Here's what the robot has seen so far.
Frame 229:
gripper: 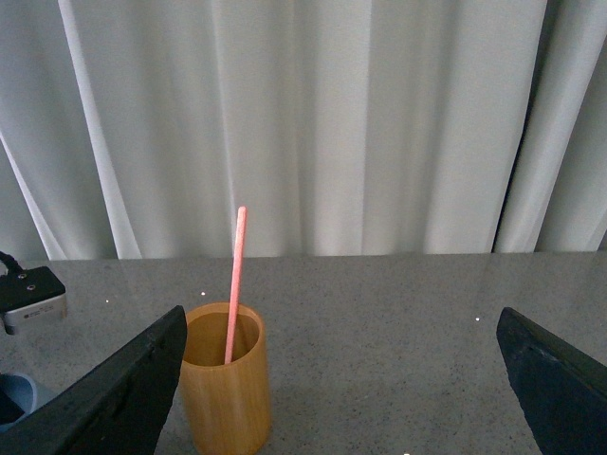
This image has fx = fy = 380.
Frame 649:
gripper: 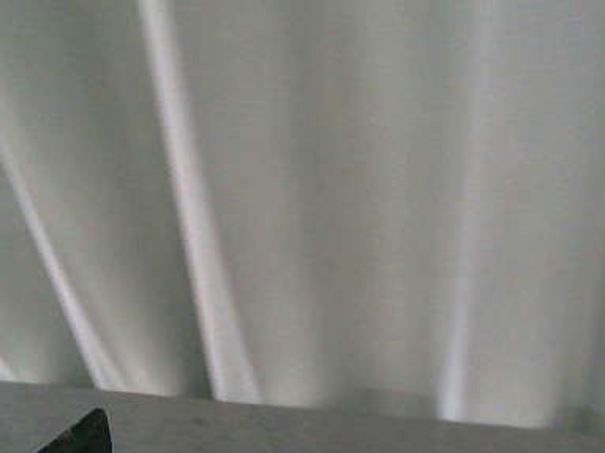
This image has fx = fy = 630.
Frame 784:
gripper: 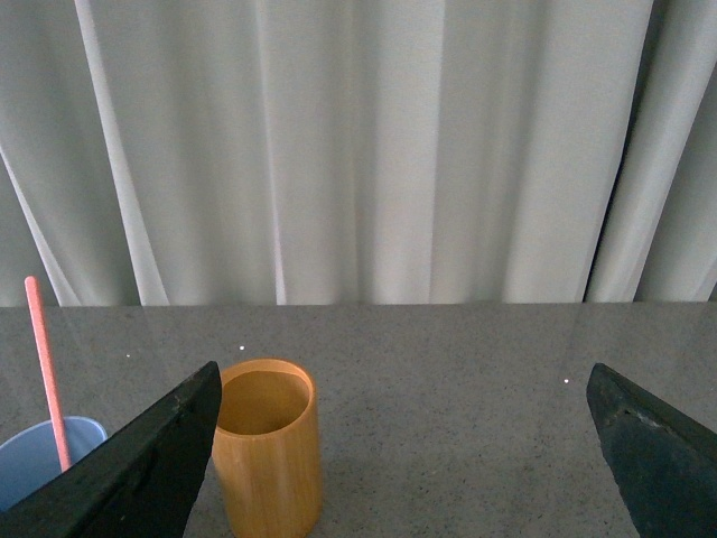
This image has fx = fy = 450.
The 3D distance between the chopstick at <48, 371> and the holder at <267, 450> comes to 17 cm.
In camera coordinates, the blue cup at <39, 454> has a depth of 33 cm.
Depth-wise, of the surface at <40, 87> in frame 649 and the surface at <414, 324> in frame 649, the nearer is the surface at <40, 87> in frame 649.
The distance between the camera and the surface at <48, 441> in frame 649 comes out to 55 cm.
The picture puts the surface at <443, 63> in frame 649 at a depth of 38 cm.
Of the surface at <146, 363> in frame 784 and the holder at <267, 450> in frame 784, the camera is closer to the holder at <267, 450> in frame 784.
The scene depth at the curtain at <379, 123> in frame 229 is 54 cm.
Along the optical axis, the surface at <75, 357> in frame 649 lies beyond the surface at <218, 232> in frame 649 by 16 cm.
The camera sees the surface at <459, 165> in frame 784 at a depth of 55 cm.
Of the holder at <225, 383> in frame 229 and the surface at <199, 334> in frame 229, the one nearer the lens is the holder at <225, 383> in frame 229.
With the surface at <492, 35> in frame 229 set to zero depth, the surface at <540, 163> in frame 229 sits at 9 cm.
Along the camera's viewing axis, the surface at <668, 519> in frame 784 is 8 cm out.
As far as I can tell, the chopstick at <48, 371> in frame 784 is 32 cm from the camera.
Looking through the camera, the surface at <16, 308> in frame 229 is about 30 cm away.
